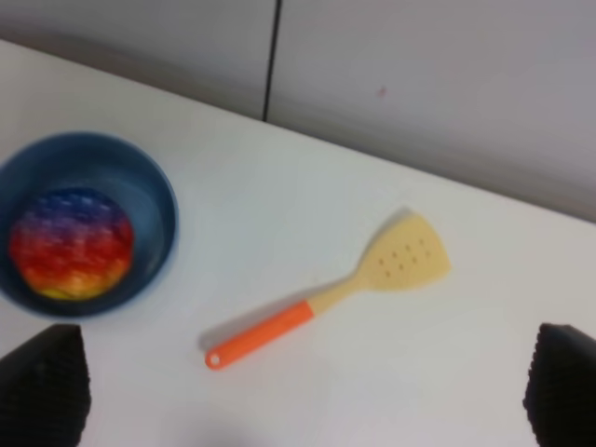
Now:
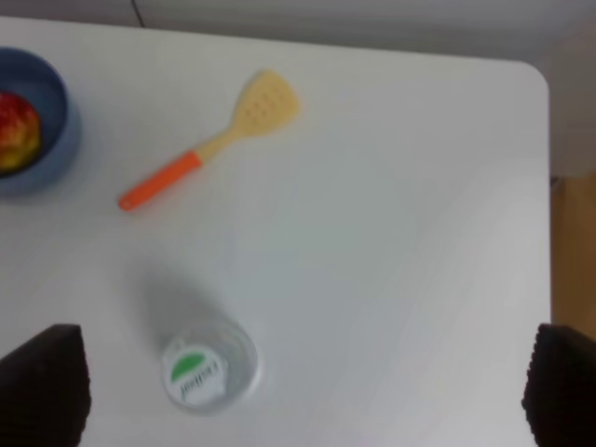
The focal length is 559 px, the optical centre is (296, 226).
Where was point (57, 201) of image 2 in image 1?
[126, 334]
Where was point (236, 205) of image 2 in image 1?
[346, 380]
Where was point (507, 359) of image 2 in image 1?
out of view
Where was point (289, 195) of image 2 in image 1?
[413, 380]
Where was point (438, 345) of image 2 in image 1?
out of view
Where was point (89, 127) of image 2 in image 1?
[185, 242]
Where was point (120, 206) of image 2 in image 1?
[206, 360]
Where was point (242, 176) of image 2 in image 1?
[360, 343]
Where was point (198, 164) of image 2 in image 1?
[309, 318]
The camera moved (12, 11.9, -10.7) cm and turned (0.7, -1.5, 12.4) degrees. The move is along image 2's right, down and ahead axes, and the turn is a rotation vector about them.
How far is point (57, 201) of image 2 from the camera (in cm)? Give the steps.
Match in image 1: (126, 334)
Lens distortion: small
Without the rotation = (126, 334) rotated by (-0.7, 1.5, -12.4) degrees = (169, 373)
Shift in y = 373 − 201 = 172 px
Pixels from centre = 373 − 226 = 147 px
Depth = (focal length × move down − pixels from centre × move ahead) / shift = (559 × 11.9 − 147 × (-10.7)) / 172 = (6652.1 − (-1572.9)) / 172 = 8225 / 172 = 47.8 cm
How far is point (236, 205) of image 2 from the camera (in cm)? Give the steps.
Match in image 1: (346, 380)
Lens distortion: small
Without the rotation = (346, 380) rotated by (-0.7, 1.5, -12.4) degrees = (394, 372)
Shift in y = 372 − 205 = 167 px
Pixels from centre = 372 − 226 = 146 px
Depth = (focal length × move down − pixels from centre × move ahead) / shift = (559 × 11.9 − 146 × (-10.7)) / 167 = (6652.1 − (-1562.2)) / 167 = 8214.3 / 167 = 49.2 cm
